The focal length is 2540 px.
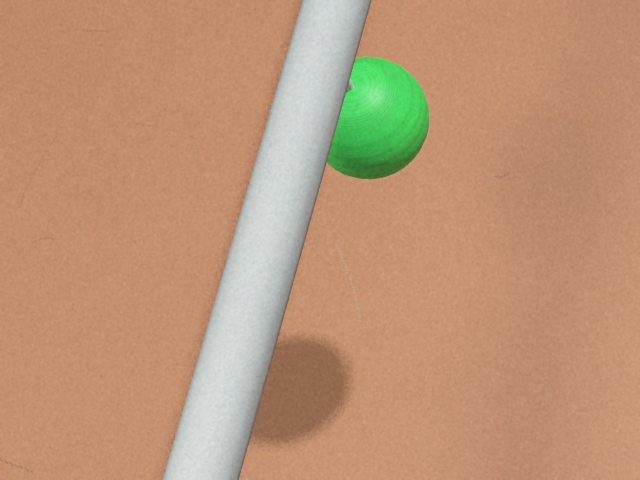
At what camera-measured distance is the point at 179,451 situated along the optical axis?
71.6 centimetres

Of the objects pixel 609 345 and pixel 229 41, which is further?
pixel 229 41

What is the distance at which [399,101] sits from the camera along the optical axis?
2.652 feet

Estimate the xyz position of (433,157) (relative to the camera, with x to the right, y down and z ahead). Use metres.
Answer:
(0.044, -0.032, 0.986)

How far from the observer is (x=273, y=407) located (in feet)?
3.118

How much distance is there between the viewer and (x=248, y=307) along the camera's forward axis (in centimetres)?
73.3

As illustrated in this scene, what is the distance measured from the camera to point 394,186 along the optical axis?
3.230 feet

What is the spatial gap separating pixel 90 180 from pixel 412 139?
0.246m

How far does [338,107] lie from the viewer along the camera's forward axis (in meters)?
0.771

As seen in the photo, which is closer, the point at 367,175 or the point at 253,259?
the point at 253,259

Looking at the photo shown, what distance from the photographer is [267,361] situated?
73.3cm

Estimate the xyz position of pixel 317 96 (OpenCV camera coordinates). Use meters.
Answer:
(-0.001, -0.043, 0.765)

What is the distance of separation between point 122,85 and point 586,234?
0.214 m

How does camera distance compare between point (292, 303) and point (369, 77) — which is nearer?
point (369, 77)

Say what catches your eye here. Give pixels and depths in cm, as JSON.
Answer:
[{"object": "ball", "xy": [379, 121], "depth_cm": 80.5}]

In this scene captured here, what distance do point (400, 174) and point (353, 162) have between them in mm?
175

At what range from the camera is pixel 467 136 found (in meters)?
0.987

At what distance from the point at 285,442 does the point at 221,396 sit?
0.733ft
